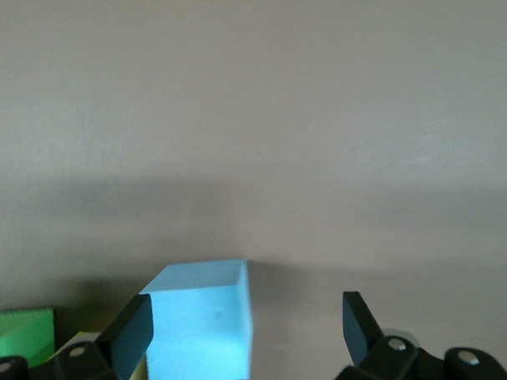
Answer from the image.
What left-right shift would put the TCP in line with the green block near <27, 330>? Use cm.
Roughly 15.7 centimeters to the left for the green block near <27, 330>.

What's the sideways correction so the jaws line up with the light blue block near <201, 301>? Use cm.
For the light blue block near <201, 301>: 2.9 centimeters to the left.

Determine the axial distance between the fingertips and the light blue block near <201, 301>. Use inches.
Still 0.9 inches.

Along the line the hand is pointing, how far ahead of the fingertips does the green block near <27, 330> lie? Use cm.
Roughly 5.6 centimeters ahead of the tips.

